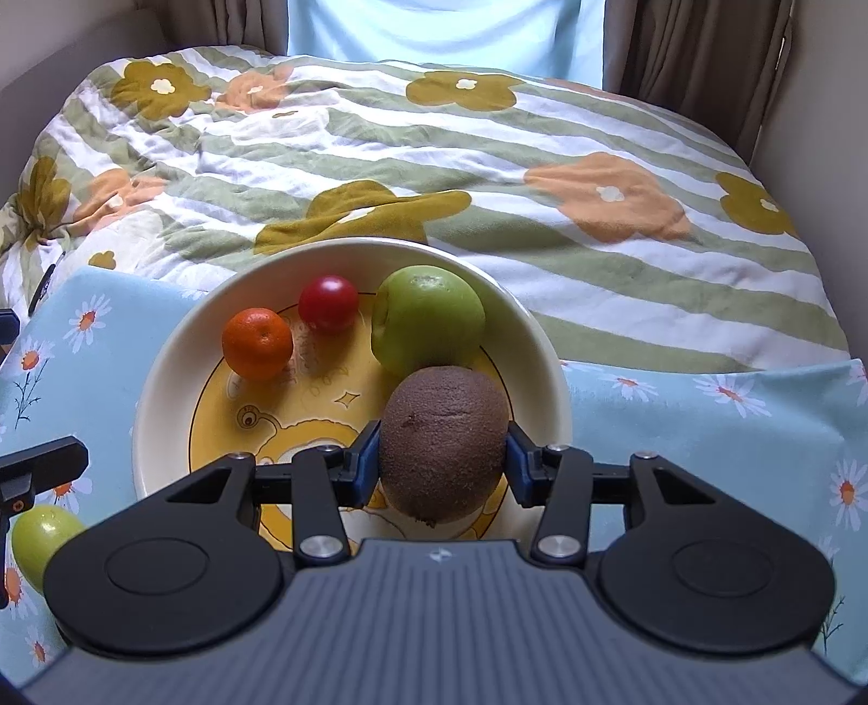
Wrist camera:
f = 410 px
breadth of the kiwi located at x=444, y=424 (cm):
4
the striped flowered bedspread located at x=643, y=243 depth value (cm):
53
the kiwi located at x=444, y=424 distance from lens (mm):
117
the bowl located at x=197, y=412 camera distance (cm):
18
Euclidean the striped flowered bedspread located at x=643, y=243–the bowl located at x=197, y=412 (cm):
58
